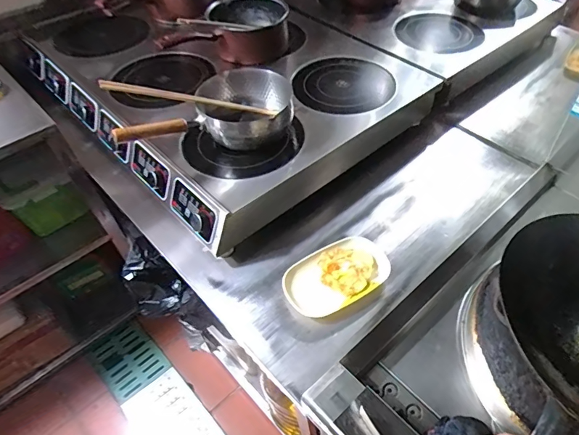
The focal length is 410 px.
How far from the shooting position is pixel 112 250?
66.41 inches

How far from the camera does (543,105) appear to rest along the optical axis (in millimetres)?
1202

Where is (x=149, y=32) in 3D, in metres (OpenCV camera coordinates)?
(-0.456, -0.613, 1.484)

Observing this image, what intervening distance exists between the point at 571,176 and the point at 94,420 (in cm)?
164.4

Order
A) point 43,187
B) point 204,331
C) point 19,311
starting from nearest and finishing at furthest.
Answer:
point 204,331 < point 43,187 < point 19,311

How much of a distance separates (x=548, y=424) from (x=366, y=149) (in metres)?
0.764

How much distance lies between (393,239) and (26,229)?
1136 mm

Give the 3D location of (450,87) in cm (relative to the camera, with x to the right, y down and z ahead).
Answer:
(47.1, -37.8, 117.4)

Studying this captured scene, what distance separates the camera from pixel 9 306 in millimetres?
1420

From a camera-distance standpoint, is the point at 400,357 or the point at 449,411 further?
the point at 400,357

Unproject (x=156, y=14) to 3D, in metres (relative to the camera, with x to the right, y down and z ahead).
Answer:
(-0.435, -0.676, 1.495)

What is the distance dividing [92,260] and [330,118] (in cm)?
112.9

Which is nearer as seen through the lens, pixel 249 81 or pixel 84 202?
pixel 249 81

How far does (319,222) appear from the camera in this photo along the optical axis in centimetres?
106.1

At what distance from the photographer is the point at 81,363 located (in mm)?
1564

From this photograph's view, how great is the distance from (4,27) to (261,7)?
925 mm

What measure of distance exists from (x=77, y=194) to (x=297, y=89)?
0.736 metres

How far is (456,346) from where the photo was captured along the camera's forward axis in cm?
67.3

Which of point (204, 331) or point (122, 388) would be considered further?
point (122, 388)

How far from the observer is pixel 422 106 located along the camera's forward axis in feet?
3.700

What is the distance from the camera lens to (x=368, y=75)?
1.229 meters

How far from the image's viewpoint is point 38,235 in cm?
138.6

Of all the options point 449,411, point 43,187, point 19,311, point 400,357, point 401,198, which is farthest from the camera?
point 19,311
